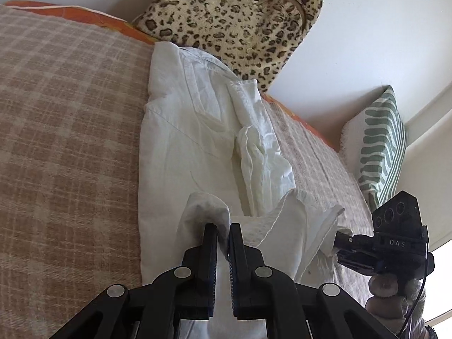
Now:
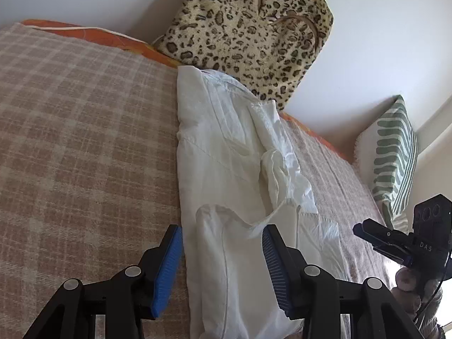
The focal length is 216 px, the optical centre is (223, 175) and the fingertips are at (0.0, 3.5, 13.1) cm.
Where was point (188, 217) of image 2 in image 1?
[146, 192]
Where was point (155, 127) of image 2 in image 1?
[122, 100]
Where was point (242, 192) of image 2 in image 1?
[211, 168]
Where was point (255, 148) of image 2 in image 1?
[230, 125]
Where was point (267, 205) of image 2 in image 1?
[240, 184]
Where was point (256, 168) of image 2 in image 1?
[229, 145]
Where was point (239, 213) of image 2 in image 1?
[208, 191]
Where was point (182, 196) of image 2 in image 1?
[141, 169]
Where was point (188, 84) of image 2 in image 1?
[162, 59]
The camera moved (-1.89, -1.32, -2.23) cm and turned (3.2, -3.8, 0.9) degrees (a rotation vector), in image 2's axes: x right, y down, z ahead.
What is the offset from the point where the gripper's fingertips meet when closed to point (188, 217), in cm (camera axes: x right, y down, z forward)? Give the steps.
Match in image 1: (146, 192)
Lens distortion: too large to triangulate
Depth ≈ 18.8 cm
Right of the camera = (x - centre x) · depth / focal length = (188 - 223) · 18.8 / 216 = -3.0 cm
Down from the camera = (y - centre y) · depth / focal length = (217 - 175) · 18.8 / 216 = 3.7 cm
From the fingertips = (right, down, depth) - fingertips = (-3.0, 3.7, 18.8) - (0.0, 3.5, 13.1) = (-3.0, 0.2, 5.7) cm
Between the fingers? no
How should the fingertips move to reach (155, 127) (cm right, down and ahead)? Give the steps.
Match in image 1: (122, 100)
Lens distortion: too large to triangulate
Depth ≈ 24.8 cm
Right of the camera ≈ -8.2 cm
Down from the camera ≈ -5.7 cm
From the fingertips = (right, down, depth) - fingertips = (-8.2, -5.7, 24.8) - (0.0, 3.5, 13.1) = (-8.2, -9.2, 11.7) cm
Between the fingers? no
